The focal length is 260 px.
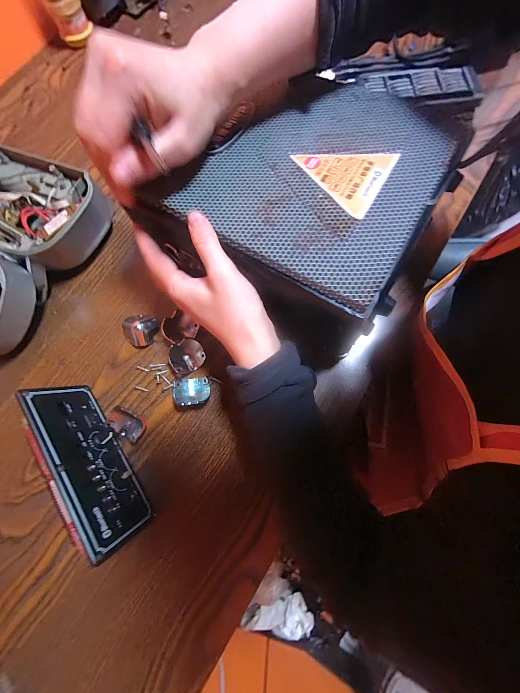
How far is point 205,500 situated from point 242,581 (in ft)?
0.24

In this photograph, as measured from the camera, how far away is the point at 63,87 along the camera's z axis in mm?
402

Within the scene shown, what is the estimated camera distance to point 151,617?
21.7cm

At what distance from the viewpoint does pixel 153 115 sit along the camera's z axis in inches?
6.56

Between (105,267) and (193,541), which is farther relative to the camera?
(105,267)

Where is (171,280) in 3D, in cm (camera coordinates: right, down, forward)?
(-6.7, -5.0, 19.6)

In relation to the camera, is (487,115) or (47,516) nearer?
(47,516)

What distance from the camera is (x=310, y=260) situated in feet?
0.59

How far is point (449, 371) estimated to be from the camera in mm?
183

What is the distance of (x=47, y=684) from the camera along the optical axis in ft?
0.69

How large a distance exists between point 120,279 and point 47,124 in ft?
0.94

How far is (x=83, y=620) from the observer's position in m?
0.22

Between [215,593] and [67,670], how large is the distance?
0.13m

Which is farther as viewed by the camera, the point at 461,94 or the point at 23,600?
the point at 461,94

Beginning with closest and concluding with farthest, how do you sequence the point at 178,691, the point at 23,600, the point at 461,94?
the point at 178,691 < the point at 23,600 < the point at 461,94

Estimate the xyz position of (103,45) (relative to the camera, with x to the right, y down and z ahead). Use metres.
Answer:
(-0.088, -0.169, 0.148)

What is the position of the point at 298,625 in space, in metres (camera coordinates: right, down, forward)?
(0.090, 0.659, 0.596)

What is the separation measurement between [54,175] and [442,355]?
0.43 m

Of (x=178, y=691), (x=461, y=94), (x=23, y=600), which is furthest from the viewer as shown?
(x=461, y=94)

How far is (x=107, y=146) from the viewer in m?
0.16

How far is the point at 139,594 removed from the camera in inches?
8.78

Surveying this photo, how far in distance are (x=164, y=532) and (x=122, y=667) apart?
0.312ft

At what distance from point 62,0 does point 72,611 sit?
745 millimetres
